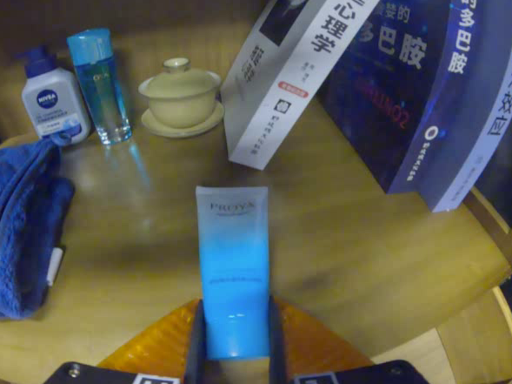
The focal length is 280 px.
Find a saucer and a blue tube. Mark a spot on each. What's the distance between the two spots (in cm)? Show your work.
Saucer: at (153, 124), depth: about 26.6 cm
Blue tube: at (230, 294), depth: about 13.1 cm
Offset across the image: about 15.9 cm
Depth offset = 26.6 - 13.1 = 13.5 cm
Total distance = sqrt(offset across the image^2 + depth offset^2) = sqrt(15.9^2 + 13.5^2) = 20.9 cm
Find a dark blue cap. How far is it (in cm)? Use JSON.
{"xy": [42, 61], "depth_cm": 19.4}
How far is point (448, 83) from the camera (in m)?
0.137
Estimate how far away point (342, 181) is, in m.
0.233
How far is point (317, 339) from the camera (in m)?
0.095
